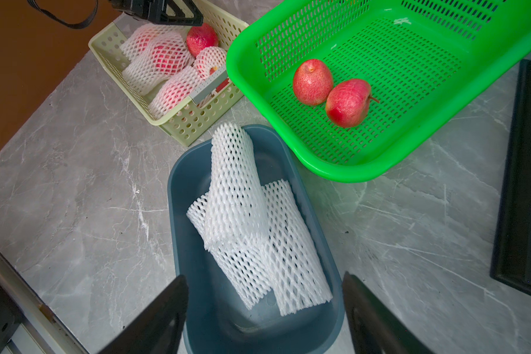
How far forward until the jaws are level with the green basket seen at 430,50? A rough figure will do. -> about 32 cm
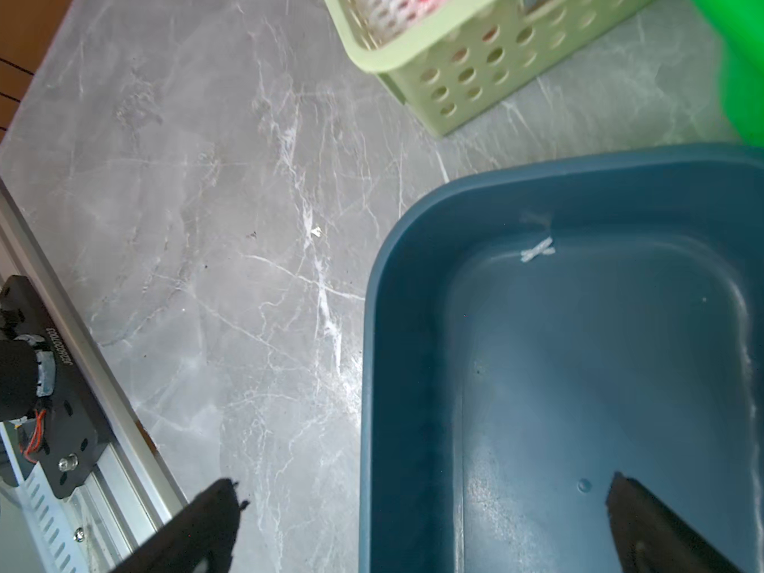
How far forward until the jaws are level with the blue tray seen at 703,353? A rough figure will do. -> about 8 cm
